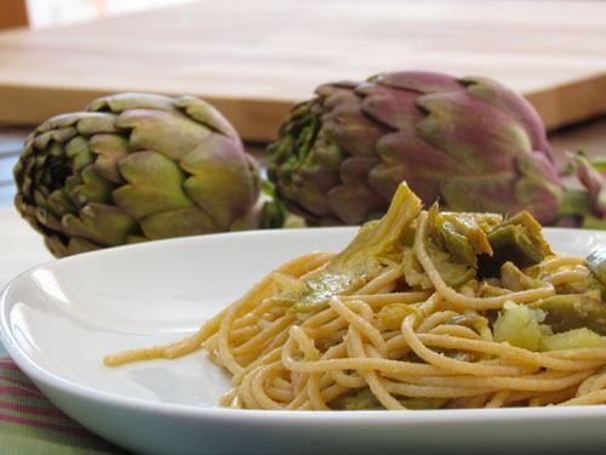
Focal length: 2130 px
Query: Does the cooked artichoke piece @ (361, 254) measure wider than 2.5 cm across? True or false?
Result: False
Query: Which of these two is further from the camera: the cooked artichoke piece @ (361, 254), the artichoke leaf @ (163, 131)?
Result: The artichoke leaf
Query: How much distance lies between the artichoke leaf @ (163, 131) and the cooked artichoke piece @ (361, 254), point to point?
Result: ~0.154 m
